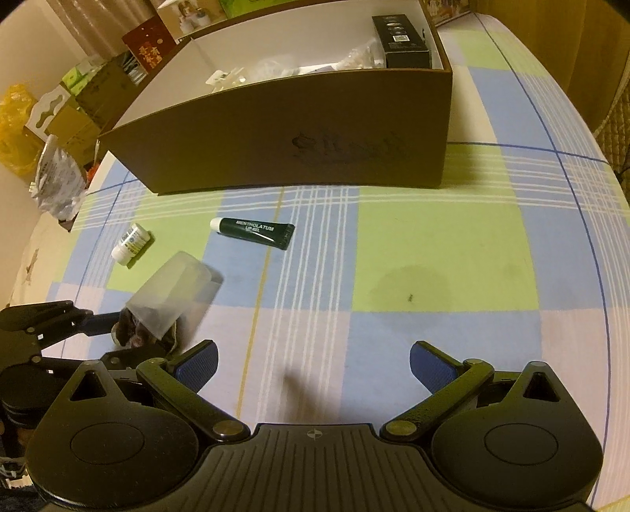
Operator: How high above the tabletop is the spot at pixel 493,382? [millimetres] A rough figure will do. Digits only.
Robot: 112
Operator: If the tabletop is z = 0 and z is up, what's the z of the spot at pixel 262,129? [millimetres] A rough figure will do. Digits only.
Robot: 76
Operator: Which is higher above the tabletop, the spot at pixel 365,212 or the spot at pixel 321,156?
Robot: spot at pixel 321,156
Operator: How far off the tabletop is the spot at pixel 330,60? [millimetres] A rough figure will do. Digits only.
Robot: 16
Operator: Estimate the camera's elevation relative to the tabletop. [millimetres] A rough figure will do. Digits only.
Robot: 206
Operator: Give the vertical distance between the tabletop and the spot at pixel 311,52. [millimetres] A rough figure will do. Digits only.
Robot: 33
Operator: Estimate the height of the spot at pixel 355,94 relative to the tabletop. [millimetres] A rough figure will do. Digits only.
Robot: 100
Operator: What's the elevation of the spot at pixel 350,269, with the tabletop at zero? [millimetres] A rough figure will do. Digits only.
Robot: 0
